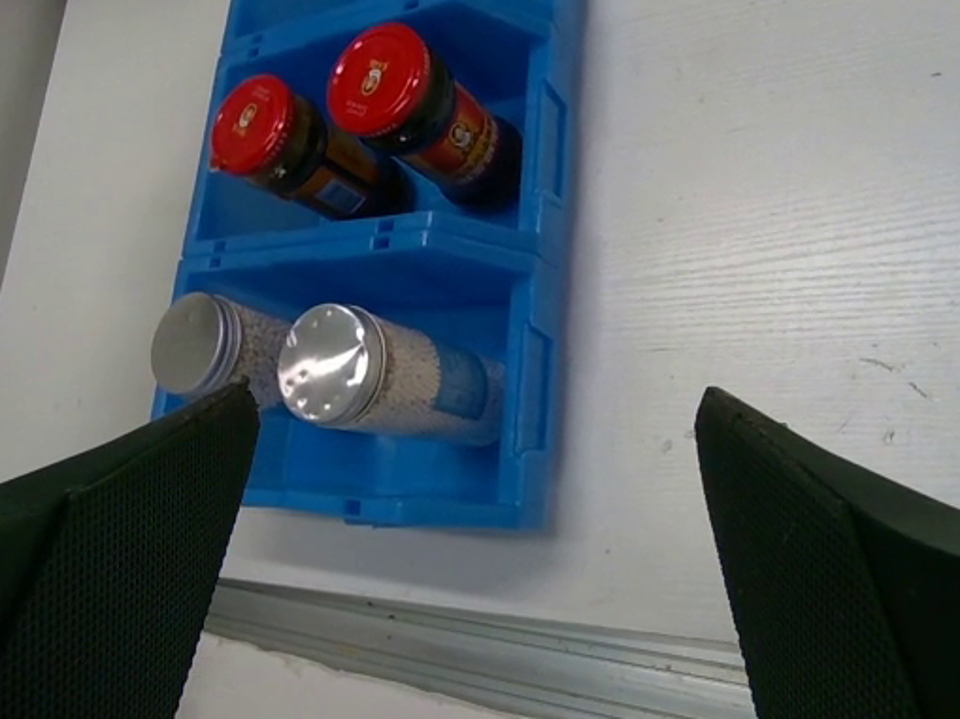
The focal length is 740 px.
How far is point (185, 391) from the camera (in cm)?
39.5
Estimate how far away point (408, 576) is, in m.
0.48
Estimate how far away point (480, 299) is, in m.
0.48
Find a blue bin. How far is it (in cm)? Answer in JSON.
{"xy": [491, 300], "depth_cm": 48.0}
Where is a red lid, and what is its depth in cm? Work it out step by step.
Position in the image: (381, 70)
Edge pixels: (340, 128), (417, 34)
Size in pixels = √((417 − 340)² + (128 − 34)²) = 122 px
Real size ≈ 6.5 cm
Distance from the camera = focal length × real size / size in pixels = 740 × 6.5 / 122 = 39.4 cm
